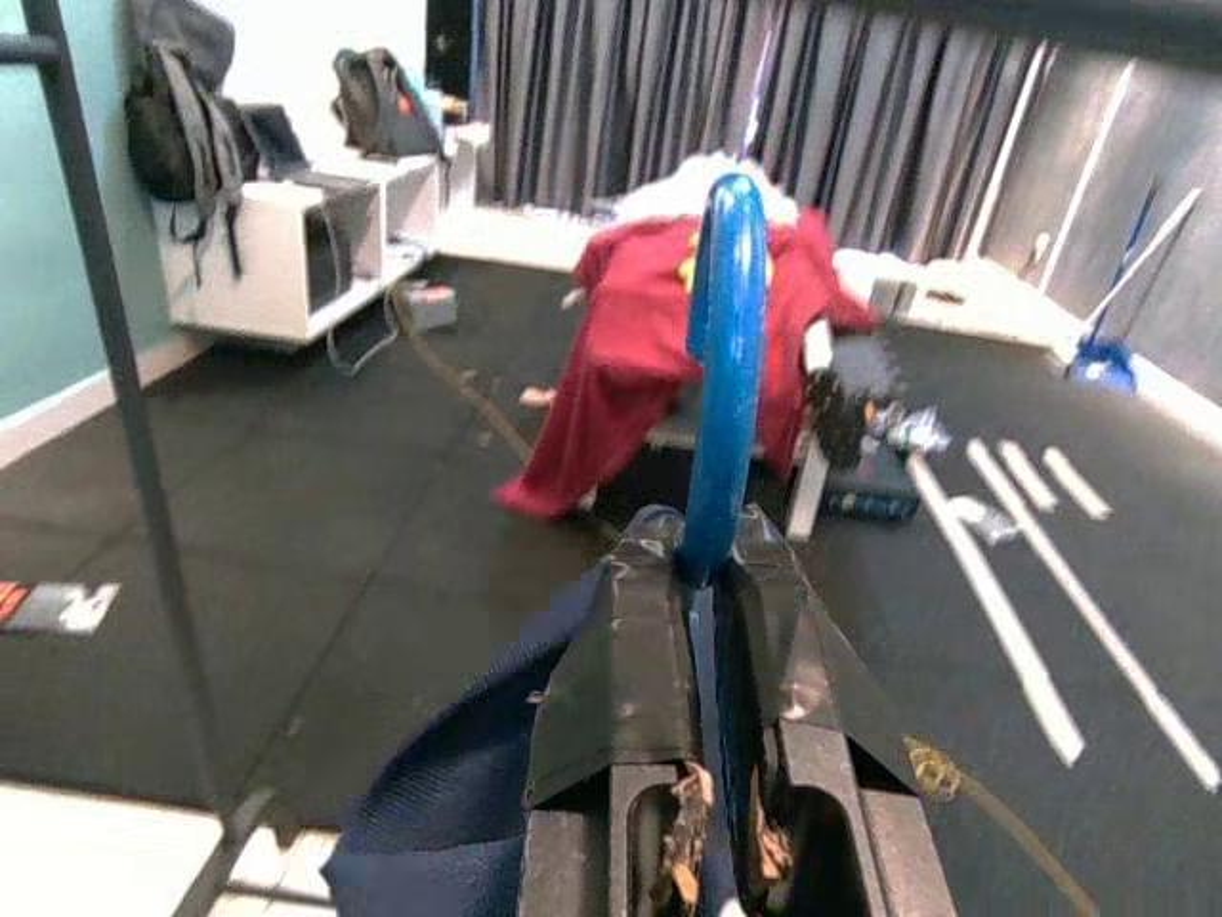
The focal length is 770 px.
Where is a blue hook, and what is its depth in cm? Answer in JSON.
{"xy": [732, 256], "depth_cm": 7.9}
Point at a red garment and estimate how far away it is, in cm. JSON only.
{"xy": [631, 363], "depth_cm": 127.8}
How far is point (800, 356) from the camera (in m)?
1.26
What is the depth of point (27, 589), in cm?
117.0
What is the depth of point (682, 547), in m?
0.09
